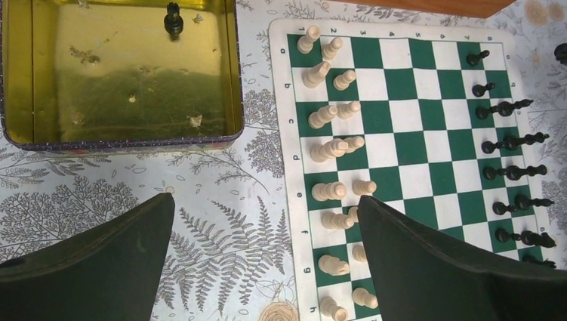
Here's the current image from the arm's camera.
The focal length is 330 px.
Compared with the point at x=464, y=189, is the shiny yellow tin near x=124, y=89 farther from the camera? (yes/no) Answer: No
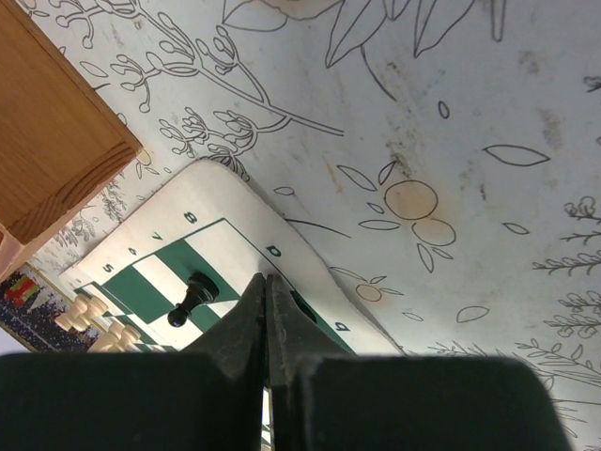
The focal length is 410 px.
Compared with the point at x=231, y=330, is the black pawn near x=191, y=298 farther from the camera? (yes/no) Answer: Yes
